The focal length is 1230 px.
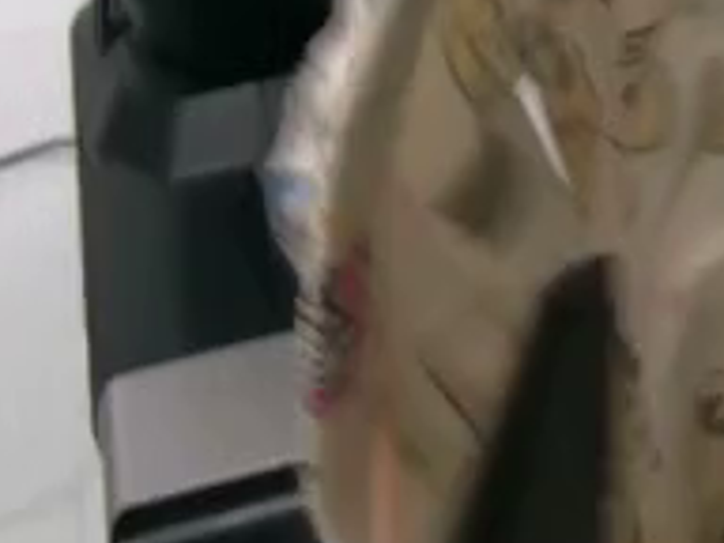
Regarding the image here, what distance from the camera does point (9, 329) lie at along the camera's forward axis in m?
1.33

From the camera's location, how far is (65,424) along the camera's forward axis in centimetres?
125.3

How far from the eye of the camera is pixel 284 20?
0.47 metres

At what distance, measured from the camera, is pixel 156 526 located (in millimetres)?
391

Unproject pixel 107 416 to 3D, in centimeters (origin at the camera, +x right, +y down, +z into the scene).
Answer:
(-8.0, 4.7, 41.4)

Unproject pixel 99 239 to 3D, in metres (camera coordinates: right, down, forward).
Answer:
(-0.090, -0.011, 0.459)

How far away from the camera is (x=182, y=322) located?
0.43 metres

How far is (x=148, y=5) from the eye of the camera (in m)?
0.46

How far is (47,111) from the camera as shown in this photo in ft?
4.98

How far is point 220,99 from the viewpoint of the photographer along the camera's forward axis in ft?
1.56

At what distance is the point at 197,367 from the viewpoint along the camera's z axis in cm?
41.7
